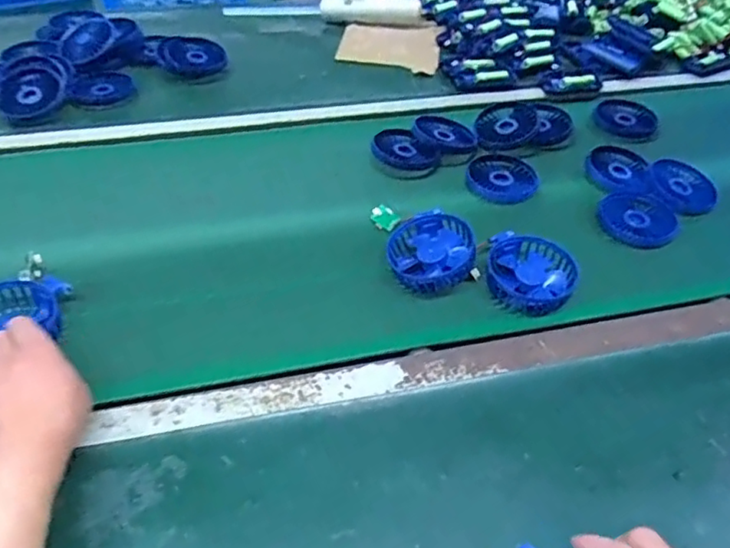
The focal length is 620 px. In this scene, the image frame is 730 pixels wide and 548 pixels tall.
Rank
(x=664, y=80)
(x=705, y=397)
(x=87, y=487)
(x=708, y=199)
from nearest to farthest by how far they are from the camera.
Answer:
(x=87, y=487)
(x=705, y=397)
(x=708, y=199)
(x=664, y=80)

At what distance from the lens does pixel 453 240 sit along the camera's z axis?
0.622m

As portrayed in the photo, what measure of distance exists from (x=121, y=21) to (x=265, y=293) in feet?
1.636

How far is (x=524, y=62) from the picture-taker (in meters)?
0.940

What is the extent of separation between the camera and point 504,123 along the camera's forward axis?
31.88 inches

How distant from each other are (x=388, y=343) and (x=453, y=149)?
0.281m

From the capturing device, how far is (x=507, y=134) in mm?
805

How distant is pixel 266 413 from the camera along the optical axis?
509 millimetres

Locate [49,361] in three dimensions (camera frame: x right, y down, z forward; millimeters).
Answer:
(-235, 66, 461)

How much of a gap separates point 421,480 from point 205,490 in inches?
6.43

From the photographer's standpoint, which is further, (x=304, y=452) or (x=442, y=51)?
(x=442, y=51)

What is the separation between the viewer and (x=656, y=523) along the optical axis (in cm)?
47.3

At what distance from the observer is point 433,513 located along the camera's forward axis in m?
0.462

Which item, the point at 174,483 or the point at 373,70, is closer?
the point at 174,483

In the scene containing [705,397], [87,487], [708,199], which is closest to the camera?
[87,487]

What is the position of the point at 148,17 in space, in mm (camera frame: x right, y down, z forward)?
(-324, -384, 924)

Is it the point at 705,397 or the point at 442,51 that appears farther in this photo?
the point at 442,51

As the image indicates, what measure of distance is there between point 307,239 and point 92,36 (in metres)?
0.466

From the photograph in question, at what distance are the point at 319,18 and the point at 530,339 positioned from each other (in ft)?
2.308

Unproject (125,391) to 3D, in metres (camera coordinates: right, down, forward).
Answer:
(-0.246, 0.120, 0.633)

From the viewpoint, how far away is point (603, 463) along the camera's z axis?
0.500m

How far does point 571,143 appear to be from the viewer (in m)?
0.825
